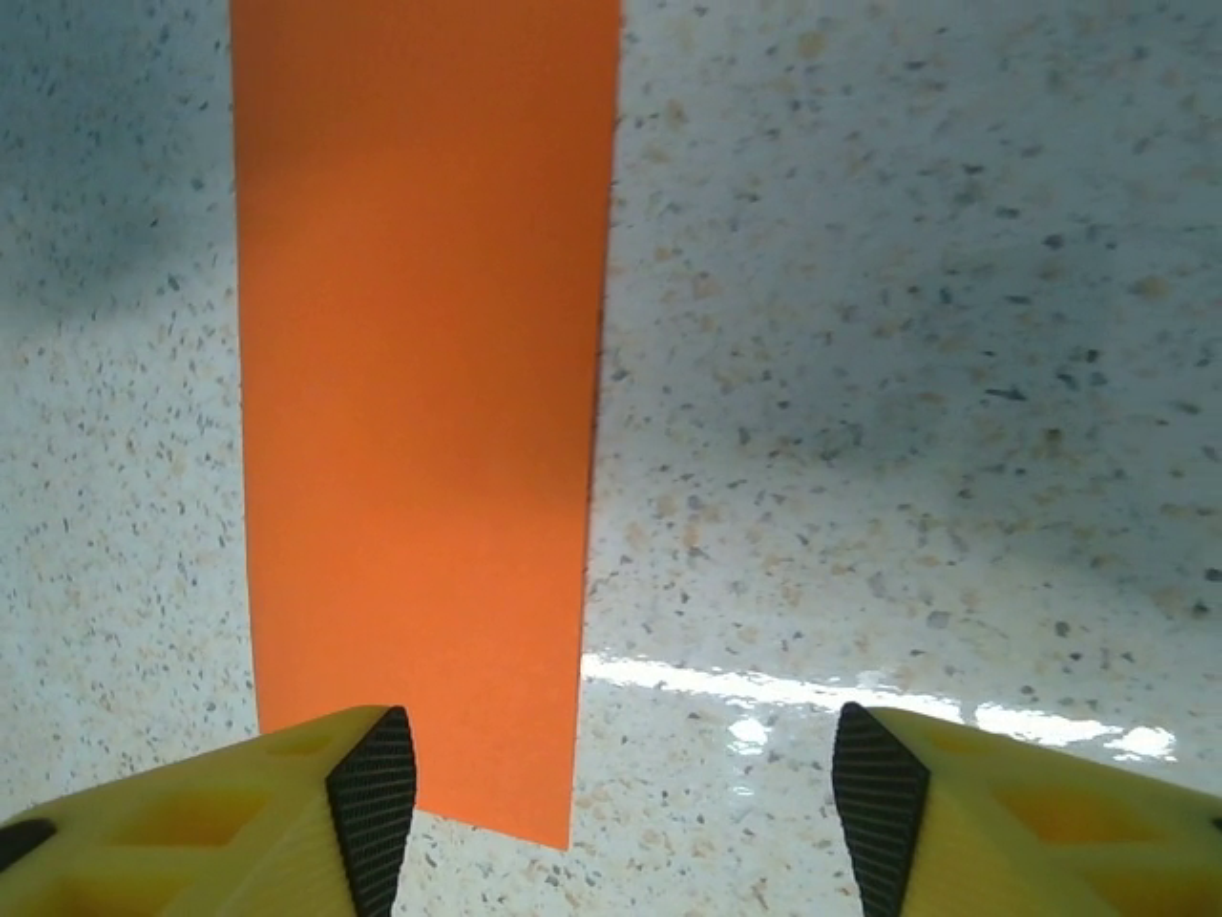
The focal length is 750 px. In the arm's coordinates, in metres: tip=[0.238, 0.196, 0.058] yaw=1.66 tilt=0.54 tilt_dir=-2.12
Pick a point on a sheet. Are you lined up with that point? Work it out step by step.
Sheet: at (421, 383)
Going straight down, the gripper lands at: (743, 614)
Error right in the image ≈ -0.072 m
Error up in the image ≈ 0.043 m
Image right, in the arm's axes = (cos(yaw), sin(yaw)) = (cos(1.66), sin(1.66)) = (-0.089, 0.996)
Image up, in the arm's axes = (-sin(yaw), cos(yaw)) = (-0.996, -0.089)
Move = error right × image right + error up × image up = -0.072 × (-0.089, 0.996) + 0.043 × (-0.996, -0.089) = (-0.036, -0.076) m
New position = tip + move = (0.238, 0.196) + (-0.036, -0.076) = (0.202, 0.120) m
Distance to move = √((-0.036)² + (-0.076)²) = 0.084 m
Lined up (within 0.02 m)? 0.084 ≥ 0.02, so no
